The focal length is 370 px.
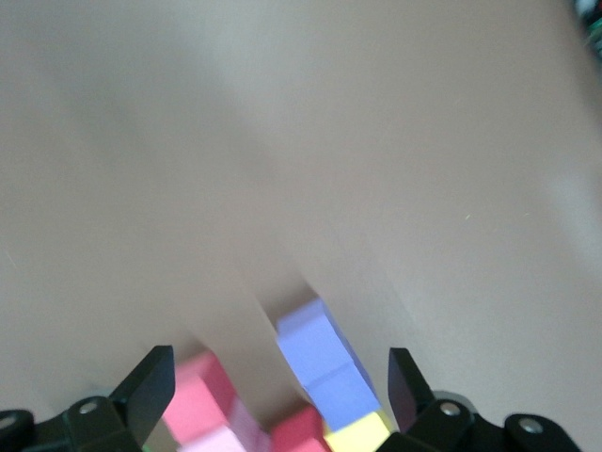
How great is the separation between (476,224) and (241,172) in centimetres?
27.7

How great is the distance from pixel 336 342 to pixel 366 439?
0.425 feet

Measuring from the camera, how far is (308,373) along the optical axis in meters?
0.376

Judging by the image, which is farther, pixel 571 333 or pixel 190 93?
pixel 571 333

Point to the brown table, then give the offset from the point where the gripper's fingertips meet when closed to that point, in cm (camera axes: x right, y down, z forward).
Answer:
[281, 141], offset (-1.4, -16.1, 24.3)

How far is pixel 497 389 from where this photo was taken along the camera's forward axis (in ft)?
1.460

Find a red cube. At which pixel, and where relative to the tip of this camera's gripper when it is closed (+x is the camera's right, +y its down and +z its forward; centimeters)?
(298, 431), offset (0.4, 17.2, 25.8)

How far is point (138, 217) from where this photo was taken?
41.6 centimetres

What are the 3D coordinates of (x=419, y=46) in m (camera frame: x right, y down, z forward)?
(0.127, -0.201, 0.396)

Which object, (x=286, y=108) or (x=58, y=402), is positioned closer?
(x=286, y=108)

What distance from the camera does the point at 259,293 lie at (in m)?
0.429

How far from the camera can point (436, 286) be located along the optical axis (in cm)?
42.9

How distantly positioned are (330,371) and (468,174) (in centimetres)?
26.6

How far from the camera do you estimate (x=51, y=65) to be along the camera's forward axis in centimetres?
39.5

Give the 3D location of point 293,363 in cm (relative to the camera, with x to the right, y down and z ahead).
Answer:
(-1.0, 13.7, 37.5)

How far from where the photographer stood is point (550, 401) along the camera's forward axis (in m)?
0.447

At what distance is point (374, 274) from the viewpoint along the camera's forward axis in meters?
0.427

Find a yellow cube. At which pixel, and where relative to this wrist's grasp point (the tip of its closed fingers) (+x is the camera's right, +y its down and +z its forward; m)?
(362,435), offset (0.076, 0.167, 0.240)

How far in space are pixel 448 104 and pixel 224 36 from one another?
10.12 inches

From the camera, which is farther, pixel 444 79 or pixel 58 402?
pixel 58 402
